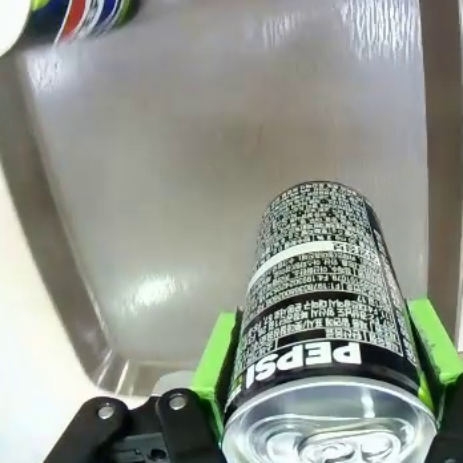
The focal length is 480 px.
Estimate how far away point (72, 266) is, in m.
0.329
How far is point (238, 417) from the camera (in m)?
0.094
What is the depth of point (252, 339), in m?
0.113
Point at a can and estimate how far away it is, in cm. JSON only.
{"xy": [323, 407], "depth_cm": 9.3}
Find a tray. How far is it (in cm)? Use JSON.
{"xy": [277, 64], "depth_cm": 26.4}
